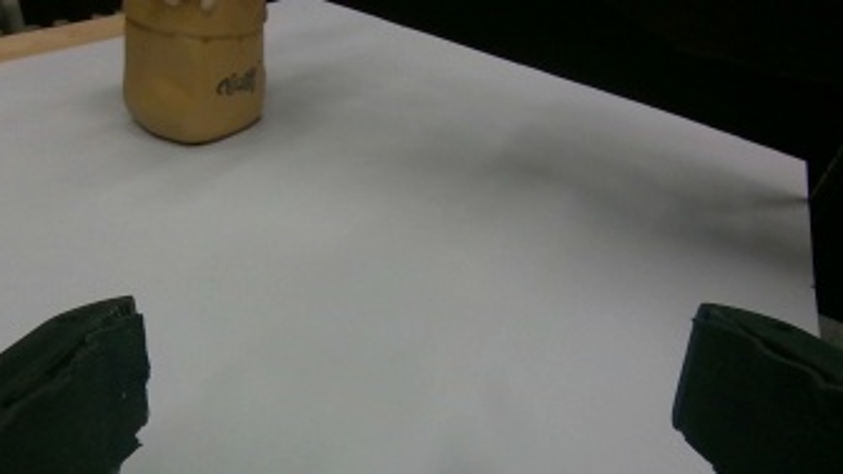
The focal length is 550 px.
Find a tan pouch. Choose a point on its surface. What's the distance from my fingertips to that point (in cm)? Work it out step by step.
Where the fingertips would meet: pixel (408, 332), depth ≈ 11.2 cm
Tan pouch: pixel (194, 79), depth ≈ 28.7 cm
Forward = object depth − fingertip depth = 28.7 − 11.2 = 17.5 cm
Right of the fingertips ≈ -9.7 cm
Down from the fingertips ≈ -12.4 cm
Straight-line distance = √(forward² + right² + down²) = √(17.5² + (-9.7)² + (-12.4)²) = 23.5 cm
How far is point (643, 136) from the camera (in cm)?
41.7
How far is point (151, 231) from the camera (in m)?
0.25
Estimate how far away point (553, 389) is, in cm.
21.2
